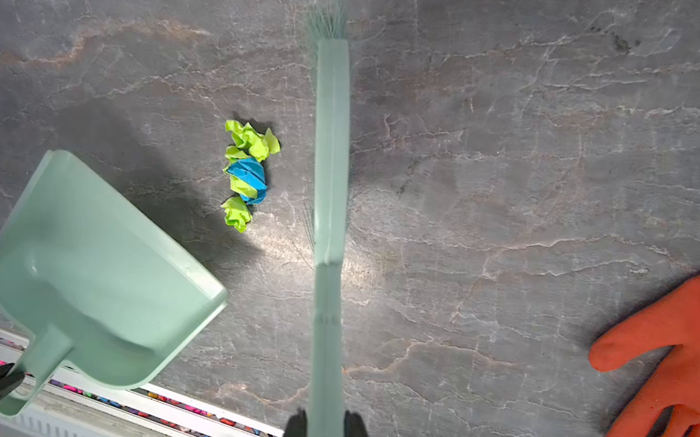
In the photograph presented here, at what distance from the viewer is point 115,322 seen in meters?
0.277

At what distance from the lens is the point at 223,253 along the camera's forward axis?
0.284 m

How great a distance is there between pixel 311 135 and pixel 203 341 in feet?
0.657

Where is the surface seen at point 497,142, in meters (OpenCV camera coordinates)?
(0.093, -0.045, 0.241)

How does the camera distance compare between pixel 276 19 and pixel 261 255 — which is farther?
pixel 261 255

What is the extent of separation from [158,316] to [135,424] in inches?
7.02

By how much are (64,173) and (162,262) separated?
8.2cm

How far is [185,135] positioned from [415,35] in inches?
6.63

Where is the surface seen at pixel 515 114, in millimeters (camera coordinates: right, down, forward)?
(101, -60, 236)

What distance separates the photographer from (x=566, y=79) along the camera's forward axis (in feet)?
0.747

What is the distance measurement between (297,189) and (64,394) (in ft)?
1.136

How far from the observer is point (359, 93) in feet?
0.784

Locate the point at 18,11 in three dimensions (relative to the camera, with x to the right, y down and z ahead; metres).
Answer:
(-0.234, -0.137, 0.241)

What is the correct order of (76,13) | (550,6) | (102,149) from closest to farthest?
(550,6)
(76,13)
(102,149)

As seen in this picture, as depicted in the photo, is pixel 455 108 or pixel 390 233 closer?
pixel 455 108

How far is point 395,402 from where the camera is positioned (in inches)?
12.33

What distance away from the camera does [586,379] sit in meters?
0.288

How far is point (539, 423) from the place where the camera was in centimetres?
30.5

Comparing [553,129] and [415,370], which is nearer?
[553,129]

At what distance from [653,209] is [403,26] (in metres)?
0.192

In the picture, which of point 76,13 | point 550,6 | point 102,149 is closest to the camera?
point 550,6

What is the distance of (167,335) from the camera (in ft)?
0.905

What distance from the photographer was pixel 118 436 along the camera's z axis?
1.197 ft
